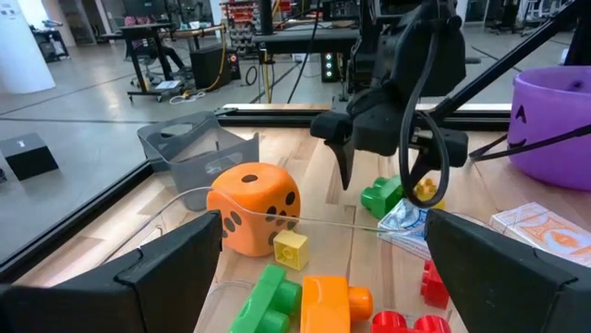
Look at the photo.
<question>From fingertips to the orange peg, what's the distance? Answer in a sentence.</question>
<answer>The gap between the jaw tips and the orange peg is about 15 cm.</answer>
<question>From fingertips to the purple bucket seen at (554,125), what's the distance? Answer in a sentence.</question>
<answer>The gap between the jaw tips and the purple bucket is about 41 cm.</answer>
<question>From fingertips to the small yellow cube, what's the distance? Answer in a sentence.</question>
<answer>The gap between the jaw tips and the small yellow cube is about 21 cm.</answer>
<question>From fingertips to the orange-patterned card box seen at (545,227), what's the distance? Answer in a sentence.</question>
<answer>The gap between the jaw tips and the orange-patterned card box is about 34 cm.</answer>
<question>From fingertips to the orange dice, what's the distance? Answer in a sentence.</question>
<answer>The gap between the jaw tips and the orange dice is about 20 cm.</answer>
<question>From fingertips to the tray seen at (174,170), what's the distance? Answer in a sentence.</question>
<answer>The gap between the jaw tips and the tray is about 33 cm.</answer>
